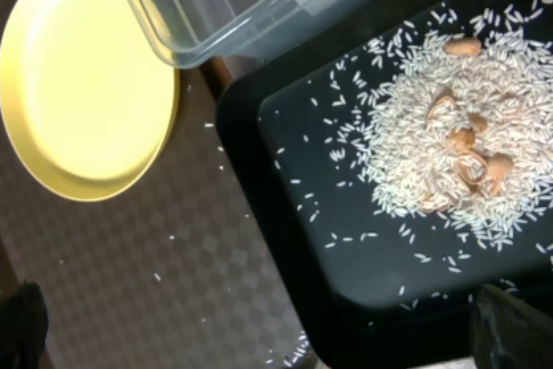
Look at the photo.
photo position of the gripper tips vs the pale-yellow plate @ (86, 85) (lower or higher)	Lower
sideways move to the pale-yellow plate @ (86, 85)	Left by 137 millimeters
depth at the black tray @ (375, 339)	269 millimeters
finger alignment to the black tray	Right by 77 millimeters, down by 140 millimeters
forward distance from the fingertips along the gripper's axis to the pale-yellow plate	273 millimeters
